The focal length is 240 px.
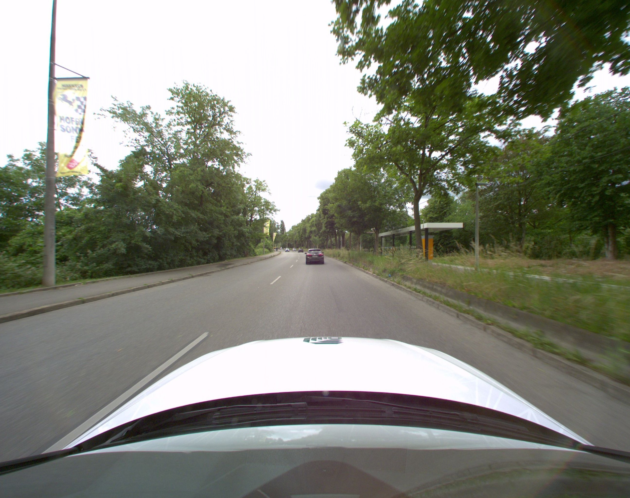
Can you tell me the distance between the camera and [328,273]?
13.9 metres

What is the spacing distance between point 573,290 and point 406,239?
5131cm

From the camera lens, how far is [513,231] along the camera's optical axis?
24037 mm

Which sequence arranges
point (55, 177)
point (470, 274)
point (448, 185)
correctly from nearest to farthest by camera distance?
point (470, 274) < point (55, 177) < point (448, 185)

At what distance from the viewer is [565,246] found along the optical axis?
908 inches

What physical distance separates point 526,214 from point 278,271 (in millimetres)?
24193

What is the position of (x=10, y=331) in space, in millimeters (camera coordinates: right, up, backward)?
(-6096, -1625, -4651)

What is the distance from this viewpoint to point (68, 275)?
1093 cm

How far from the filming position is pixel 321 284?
9697 mm

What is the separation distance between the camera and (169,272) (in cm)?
1441

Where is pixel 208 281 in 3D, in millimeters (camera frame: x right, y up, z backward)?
(-5356, -1640, -11429)

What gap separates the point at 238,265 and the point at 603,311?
2141 cm

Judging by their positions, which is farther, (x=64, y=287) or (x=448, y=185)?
(x=448, y=185)

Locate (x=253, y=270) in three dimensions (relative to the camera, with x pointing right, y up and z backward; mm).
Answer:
(-4636, -1606, -16594)

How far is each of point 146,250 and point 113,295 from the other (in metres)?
5.00

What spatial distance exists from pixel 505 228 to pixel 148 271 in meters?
32.4

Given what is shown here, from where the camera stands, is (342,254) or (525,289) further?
(342,254)

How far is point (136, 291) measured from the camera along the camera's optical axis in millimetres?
9063

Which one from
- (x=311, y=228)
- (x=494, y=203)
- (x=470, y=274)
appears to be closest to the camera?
(x=470, y=274)

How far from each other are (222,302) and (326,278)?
5.87 m

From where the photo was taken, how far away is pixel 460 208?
110ft

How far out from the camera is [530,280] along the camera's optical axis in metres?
5.18
